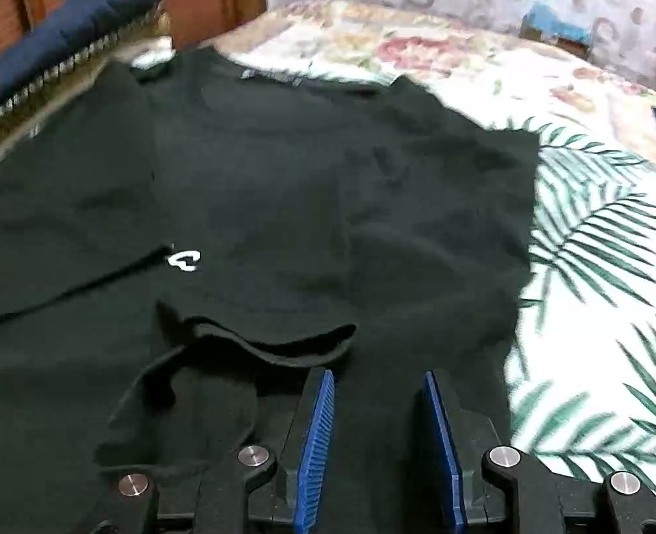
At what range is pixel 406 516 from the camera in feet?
0.310

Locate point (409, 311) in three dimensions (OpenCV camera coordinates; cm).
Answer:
(2.8, 1.5, 13.7)

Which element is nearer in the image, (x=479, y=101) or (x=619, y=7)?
(x=479, y=101)

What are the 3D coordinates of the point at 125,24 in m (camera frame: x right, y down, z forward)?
(-0.260, -0.296, 0.391)

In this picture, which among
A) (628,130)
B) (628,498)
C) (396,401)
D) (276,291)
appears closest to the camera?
(628,498)

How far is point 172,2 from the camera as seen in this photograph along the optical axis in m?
0.984

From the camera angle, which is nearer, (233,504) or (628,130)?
(233,504)

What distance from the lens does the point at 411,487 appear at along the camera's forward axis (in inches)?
3.95

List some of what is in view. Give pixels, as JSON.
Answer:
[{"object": "T-shirt", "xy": [263, 198]}]

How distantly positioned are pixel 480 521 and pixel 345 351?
3.00 inches

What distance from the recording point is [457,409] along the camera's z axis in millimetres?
89

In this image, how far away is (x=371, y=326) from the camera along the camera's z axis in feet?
0.442

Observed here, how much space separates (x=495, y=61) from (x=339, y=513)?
1164 millimetres

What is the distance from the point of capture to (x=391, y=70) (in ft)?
2.910

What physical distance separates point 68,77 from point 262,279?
41.9 centimetres

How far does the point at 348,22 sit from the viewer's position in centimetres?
117.8

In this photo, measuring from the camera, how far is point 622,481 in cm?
5.6

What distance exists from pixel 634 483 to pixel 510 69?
44.29 inches
